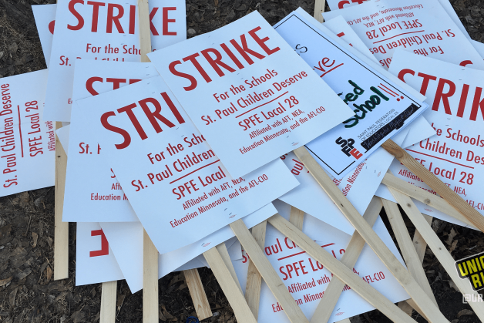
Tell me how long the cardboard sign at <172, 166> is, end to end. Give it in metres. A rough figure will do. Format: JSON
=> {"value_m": 0.6}
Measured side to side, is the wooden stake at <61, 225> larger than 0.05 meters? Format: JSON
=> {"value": false}
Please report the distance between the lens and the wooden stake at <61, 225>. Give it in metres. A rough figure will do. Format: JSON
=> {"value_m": 1.4}
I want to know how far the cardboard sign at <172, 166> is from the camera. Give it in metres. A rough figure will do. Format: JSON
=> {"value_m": 1.3}
